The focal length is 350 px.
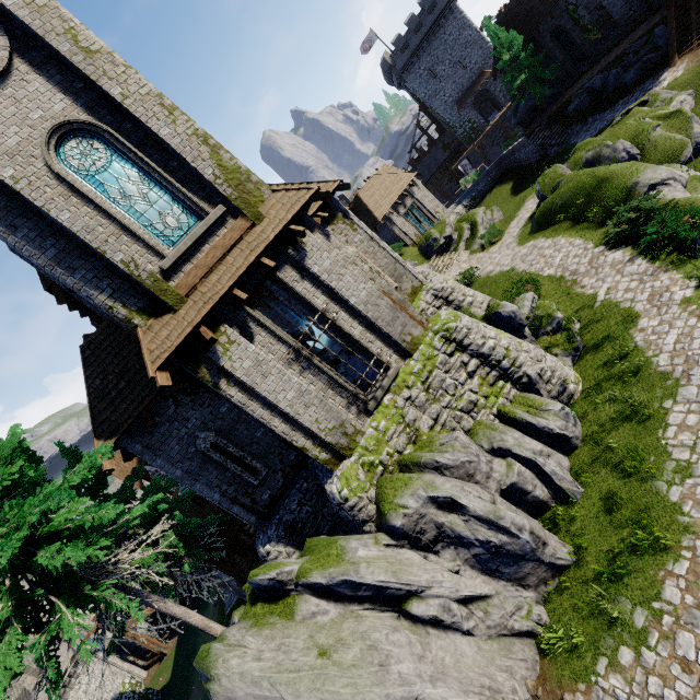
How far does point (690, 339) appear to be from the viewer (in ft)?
32.3

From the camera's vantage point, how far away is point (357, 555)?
8797 mm

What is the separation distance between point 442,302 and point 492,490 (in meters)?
8.19

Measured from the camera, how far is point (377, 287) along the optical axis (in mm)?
11570

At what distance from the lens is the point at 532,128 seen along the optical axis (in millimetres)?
33688

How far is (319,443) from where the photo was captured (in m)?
10.3

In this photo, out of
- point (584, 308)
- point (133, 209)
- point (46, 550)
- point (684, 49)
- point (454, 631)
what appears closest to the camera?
point (46, 550)

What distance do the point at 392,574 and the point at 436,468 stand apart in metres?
2.87

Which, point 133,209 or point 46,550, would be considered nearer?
point 46,550

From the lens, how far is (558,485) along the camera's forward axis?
979cm

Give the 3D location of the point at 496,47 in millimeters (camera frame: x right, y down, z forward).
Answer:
(14745, -30539, 35344)

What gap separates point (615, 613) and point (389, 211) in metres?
31.5

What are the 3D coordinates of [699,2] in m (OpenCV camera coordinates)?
(21.87, -21.74, 21.91)

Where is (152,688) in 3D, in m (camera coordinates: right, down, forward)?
(-17.61, 30.19, 31.22)

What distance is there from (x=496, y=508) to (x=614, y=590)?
2731mm

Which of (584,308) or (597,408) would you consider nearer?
(597,408)

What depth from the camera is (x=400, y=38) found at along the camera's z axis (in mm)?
46906

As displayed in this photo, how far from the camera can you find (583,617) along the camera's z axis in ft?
25.8

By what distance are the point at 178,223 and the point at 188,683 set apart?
35889mm

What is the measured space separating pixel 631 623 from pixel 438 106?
60.0 meters

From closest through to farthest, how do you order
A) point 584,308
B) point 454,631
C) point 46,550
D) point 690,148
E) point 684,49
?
1. point 46,550
2. point 454,631
3. point 584,308
4. point 690,148
5. point 684,49

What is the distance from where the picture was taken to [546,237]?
19.2m
